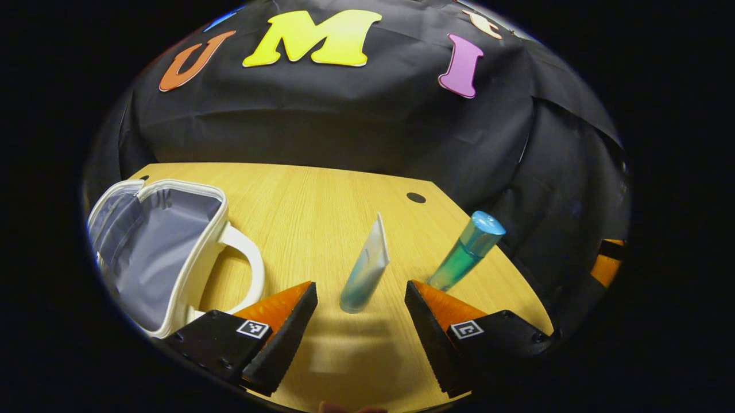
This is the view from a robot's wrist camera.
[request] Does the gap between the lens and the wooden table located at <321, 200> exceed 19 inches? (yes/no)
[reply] no
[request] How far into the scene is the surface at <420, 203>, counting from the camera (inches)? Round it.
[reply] approximately 17 inches
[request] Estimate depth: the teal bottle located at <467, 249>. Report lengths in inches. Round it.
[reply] approximately 6 inches
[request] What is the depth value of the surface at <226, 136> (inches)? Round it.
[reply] approximately 14 inches
